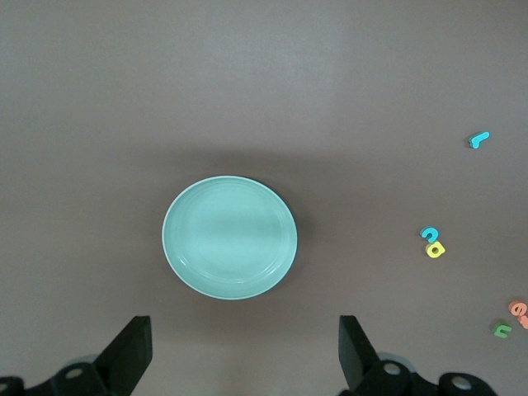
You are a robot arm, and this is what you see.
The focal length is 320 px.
what's the side-to-side gap from the fingers to the empty green plate @ column 230, row 237
Left: 5 cm.
